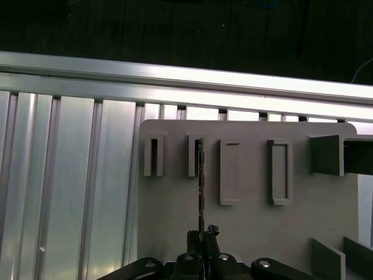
distance camera the grey fixture tray at (251, 233)
Measure in cm. Answer: 21.2 centimeters or so.
how far between the grey fixture tray at (251, 233) and the point at (180, 261)
Measure in cm. Answer: 12.4 centimeters
Depth order question: does the point at (180, 261) come after the point at (53, 11) going away from the camera? Answer: no
Range to the point at (196, 47), in cm? Answer: Its depth is about 103.0 centimeters.
Compare the depth of the point at (233, 89) and the point at (262, 26). Which is farther? Answer: The point at (262, 26).
Next: the point at (120, 28) or the point at (36, 75), which is closer to the camera? Answer: Closer: the point at (36, 75)
From the point at (53, 11), how far is the point at (120, 28), in cm? Answer: 30.3 centimeters
